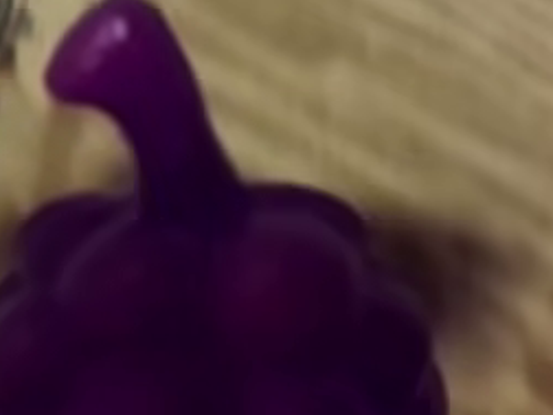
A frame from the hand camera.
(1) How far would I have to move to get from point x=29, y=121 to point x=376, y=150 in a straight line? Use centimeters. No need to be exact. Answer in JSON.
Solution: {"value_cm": 10}
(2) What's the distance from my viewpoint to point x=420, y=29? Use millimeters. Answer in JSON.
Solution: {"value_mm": 237}
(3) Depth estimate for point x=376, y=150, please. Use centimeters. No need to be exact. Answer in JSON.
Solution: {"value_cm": 24}
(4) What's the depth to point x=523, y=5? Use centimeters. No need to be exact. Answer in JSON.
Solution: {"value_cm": 23}
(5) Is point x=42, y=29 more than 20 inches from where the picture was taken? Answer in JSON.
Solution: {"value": false}
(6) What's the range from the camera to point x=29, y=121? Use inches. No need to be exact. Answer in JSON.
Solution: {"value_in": 10}
